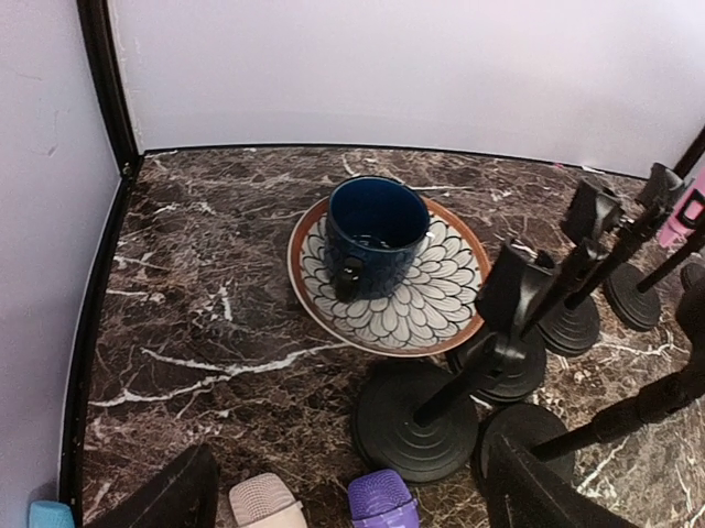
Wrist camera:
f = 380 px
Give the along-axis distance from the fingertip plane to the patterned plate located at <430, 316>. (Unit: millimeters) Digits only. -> 247
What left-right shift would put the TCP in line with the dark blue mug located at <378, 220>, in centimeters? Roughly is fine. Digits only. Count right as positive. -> +3
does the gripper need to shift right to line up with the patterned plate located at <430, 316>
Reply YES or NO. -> YES
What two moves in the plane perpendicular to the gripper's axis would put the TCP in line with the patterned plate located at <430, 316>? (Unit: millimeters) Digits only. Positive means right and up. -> [+81, -104]
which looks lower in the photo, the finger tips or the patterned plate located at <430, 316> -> the finger tips
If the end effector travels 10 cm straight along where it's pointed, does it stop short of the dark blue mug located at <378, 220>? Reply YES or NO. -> YES
